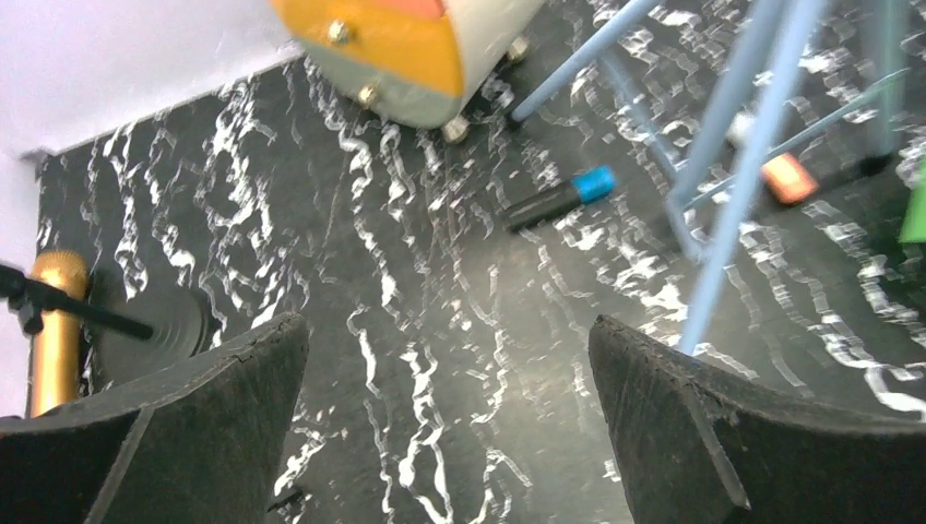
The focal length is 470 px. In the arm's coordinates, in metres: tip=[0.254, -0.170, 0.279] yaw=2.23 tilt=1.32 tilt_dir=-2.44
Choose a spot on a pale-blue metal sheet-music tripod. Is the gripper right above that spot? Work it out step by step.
Pale-blue metal sheet-music tripod: at (770, 27)
Where the gripper would land: (500, 423)
Offset right in the image: about 0.148 m
Offset up in the image: about 0.148 m
Image right, in the arm's axes = (cos(yaw), sin(yaw)) = (cos(2.23), sin(2.23)) = (-0.612, 0.790)
Image up, in the arm's axes = (-sin(yaw), cos(yaw)) = (-0.790, -0.612)
Move = offset right * image right + offset up * image up = 0.148 * (-0.612, 0.790) + 0.148 * (-0.790, -0.612) = (-0.207, 0.026) m
New position = tip + move = (0.254, -0.170) + (-0.207, 0.026) = (0.047, -0.144) m
Distance to move = sqrt((-0.207)^2 + 0.026^2) = 0.209 m
Lined up (within 0.02 m)? 0.209 >= 0.02, so no
